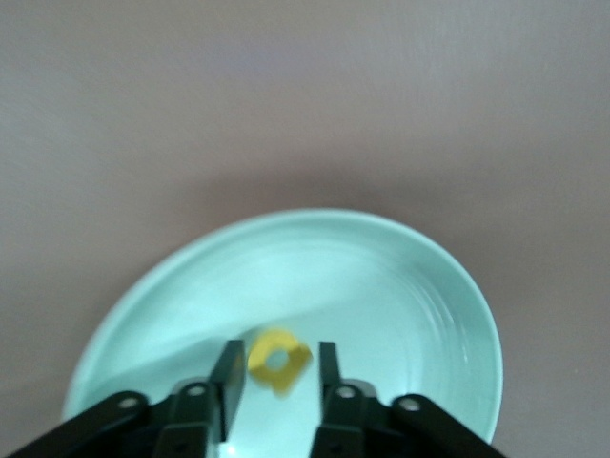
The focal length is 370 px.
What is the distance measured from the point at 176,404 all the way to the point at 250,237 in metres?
0.066

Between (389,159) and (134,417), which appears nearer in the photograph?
(134,417)

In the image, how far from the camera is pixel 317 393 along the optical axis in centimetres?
18.3

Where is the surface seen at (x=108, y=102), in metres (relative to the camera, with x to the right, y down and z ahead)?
(-0.080, -0.052, 0.148)

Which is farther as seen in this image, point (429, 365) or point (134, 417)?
point (429, 365)

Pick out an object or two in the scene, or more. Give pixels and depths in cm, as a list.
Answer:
- green plate [400, 276]: 17.8 cm

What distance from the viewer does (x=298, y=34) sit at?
159mm

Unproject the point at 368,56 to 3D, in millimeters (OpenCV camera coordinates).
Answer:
(28, -79, 167)

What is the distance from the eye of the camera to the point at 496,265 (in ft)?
0.659

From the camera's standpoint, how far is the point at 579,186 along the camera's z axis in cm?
20.4

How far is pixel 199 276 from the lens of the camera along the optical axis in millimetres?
151

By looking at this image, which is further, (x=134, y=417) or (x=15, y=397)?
(x=15, y=397)

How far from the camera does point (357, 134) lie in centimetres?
17.2

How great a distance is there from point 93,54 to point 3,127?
0.045 m

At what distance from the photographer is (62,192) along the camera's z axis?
0.491 ft

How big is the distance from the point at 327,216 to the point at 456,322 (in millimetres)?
91

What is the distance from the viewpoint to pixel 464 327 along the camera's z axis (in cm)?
18.6

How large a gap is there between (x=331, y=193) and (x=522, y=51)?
12.1 cm
